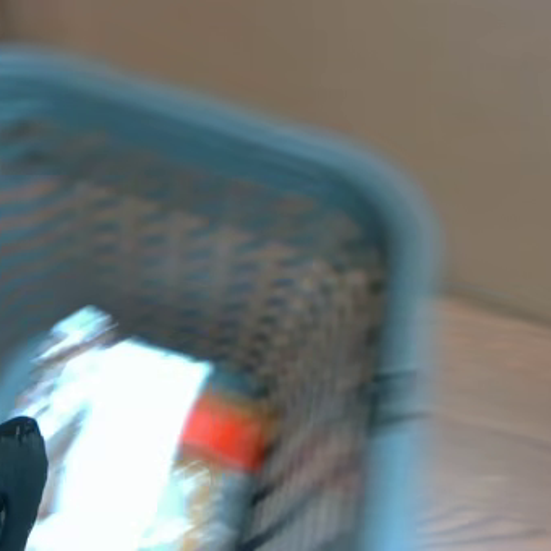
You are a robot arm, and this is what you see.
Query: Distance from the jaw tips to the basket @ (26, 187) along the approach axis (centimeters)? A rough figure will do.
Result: Roughly 27 centimeters.
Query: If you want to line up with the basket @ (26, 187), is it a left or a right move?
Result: Left.
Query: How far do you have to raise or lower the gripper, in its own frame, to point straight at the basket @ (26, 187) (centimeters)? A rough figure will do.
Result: 4 centimeters down.
